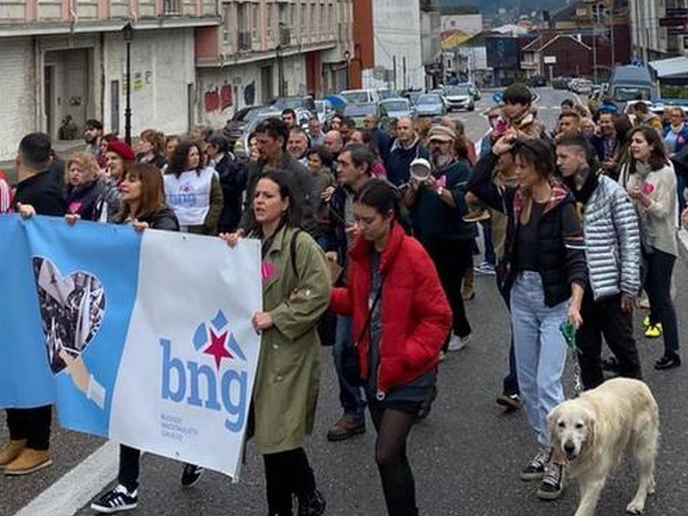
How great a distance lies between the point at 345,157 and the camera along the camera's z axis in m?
6.78

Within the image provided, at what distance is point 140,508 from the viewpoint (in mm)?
5732

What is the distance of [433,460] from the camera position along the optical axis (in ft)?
20.5

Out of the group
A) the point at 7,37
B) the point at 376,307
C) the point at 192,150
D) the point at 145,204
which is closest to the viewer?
the point at 376,307

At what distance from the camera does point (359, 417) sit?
273 inches

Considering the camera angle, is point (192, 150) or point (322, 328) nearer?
point (322, 328)

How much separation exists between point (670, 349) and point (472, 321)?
2.53 metres

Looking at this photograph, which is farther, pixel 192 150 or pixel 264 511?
pixel 192 150

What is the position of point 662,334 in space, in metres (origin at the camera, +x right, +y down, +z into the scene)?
(2.82, 0.68, 8.97)

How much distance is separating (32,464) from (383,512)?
7.43ft

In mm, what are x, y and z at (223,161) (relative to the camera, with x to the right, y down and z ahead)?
(-1316, -1059, 11550)

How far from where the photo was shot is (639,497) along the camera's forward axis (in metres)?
5.35

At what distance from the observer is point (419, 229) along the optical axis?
8.28 meters

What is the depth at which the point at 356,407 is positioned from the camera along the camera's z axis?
698 cm

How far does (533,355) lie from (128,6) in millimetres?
43226

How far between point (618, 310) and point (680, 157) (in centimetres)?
304

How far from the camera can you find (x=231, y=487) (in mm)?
6015

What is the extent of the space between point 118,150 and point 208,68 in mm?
48647

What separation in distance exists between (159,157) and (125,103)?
112 feet

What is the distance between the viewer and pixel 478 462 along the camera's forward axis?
619cm

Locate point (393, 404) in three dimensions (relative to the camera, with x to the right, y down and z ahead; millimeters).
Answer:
(227, 673, 4776)

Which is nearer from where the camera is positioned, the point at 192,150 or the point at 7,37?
the point at 192,150

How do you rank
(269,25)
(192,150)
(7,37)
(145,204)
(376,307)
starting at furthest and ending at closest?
1. (269,25)
2. (7,37)
3. (192,150)
4. (145,204)
5. (376,307)
